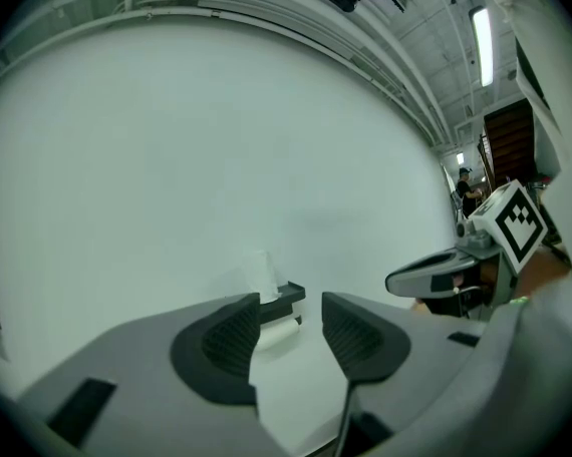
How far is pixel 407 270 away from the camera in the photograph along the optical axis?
15.3 cm

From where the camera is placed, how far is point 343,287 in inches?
19.27

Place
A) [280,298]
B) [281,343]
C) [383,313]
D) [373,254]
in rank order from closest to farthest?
[383,313], [280,298], [281,343], [373,254]

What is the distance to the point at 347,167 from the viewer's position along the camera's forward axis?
59.3 cm

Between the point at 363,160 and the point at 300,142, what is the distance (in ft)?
1.253

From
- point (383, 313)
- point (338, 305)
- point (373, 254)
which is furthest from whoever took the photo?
point (373, 254)

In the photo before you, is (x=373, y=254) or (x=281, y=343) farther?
(x=373, y=254)

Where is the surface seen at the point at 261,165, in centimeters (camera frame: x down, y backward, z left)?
(-18.1, -41.4, 7.2)

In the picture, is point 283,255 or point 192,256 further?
point 283,255

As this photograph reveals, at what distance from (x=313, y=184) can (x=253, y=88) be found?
44.5 cm

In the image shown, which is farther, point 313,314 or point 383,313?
point 313,314

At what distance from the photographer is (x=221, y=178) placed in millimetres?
358

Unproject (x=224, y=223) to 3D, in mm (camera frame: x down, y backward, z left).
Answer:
(-10, -349, 148)

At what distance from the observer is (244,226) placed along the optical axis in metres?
0.371

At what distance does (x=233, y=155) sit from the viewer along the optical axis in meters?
0.379

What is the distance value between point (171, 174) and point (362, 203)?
0.676 meters

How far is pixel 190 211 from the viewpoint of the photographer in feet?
1.039

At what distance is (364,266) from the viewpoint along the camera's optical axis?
1.818 ft

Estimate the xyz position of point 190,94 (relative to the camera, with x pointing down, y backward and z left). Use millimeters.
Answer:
(-420, -333, 308)

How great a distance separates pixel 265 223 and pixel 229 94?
0.466 metres

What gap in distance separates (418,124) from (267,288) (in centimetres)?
292.1

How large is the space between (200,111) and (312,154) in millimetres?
399

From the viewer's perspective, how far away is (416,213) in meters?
0.921
